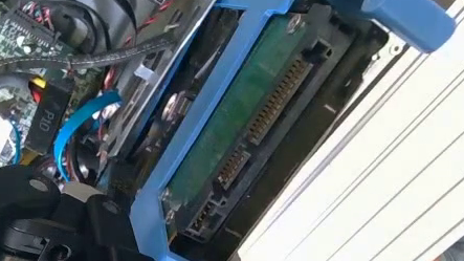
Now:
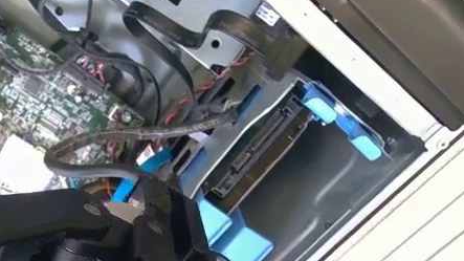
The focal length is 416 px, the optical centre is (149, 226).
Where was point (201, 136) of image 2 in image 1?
[147, 74]
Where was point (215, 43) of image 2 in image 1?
out of view
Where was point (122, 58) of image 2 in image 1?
[67, 0]
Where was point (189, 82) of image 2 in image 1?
[128, 12]
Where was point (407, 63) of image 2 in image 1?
out of view
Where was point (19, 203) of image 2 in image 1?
on the gripper
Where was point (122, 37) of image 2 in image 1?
out of view
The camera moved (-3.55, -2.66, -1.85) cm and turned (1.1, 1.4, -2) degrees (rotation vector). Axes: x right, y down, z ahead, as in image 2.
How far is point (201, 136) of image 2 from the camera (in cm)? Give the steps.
In image 1: (147, 74)
Lens distortion: small
With the camera's turn undone = (147, 74) rotated by (-1.1, -1.4, 2) degrees = (142, 83)
Parallax in x = 142 − 201 = -59 px
Pixels from centre = 142 − 149 = -7 px
Depth = (focal length × move right − pixels from centre × move ahead) / parallax = (416 × (-3.55) − (-7) × (-1.85)) / (-59) = (-1476.8 − 12.95) / (-59) = -1489.75 / (-59) = 25.2 cm
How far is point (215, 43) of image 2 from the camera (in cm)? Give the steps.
In image 1: out of view, so can't triangulate
Depth by eye ≈ 22.8 cm
